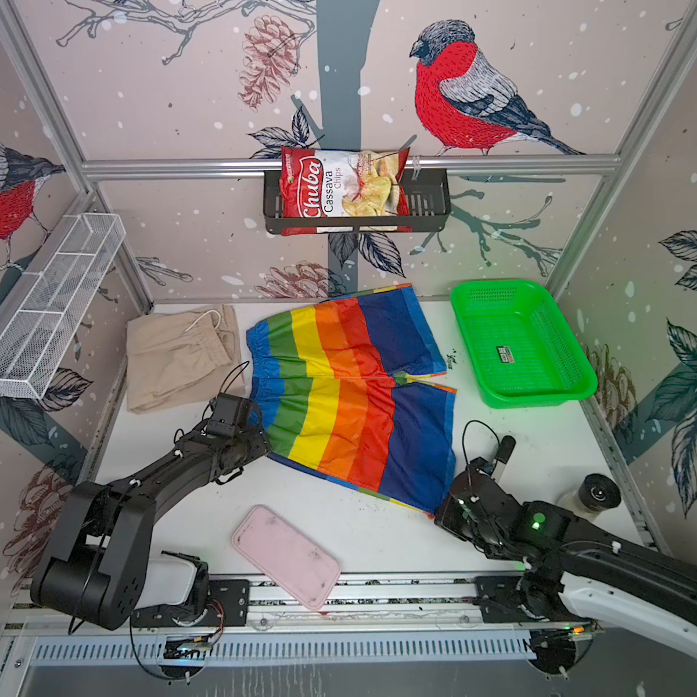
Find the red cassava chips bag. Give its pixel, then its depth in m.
(315, 182), 0.905 m
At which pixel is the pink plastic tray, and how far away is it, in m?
(283, 554), 0.776 m
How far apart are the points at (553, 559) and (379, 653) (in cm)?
33.6
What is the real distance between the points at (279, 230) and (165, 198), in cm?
32.8
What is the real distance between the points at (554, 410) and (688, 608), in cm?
57.9
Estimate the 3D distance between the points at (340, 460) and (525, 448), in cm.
41.4
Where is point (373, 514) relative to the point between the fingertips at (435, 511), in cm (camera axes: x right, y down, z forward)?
-12.3, 1.0, 0.6
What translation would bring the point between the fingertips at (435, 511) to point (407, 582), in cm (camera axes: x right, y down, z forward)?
-6.9, 10.3, -6.5
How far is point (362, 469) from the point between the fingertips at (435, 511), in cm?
16.7
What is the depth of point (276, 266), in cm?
121.7
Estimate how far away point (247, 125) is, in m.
0.923
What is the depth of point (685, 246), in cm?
79.3
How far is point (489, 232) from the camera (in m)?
1.137
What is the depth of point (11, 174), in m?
0.785
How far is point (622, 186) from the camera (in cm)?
98.4
